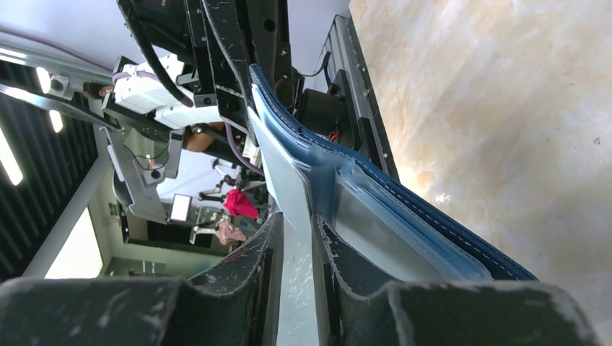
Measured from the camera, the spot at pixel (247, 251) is 10 centimeters away.
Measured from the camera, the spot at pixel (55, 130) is 358 centimeters away.
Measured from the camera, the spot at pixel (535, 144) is 16 centimeters away.
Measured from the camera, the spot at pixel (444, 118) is 24 centimeters away.
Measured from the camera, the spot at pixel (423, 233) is 11 centimeters away.
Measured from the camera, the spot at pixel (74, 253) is 396 centimeters away.
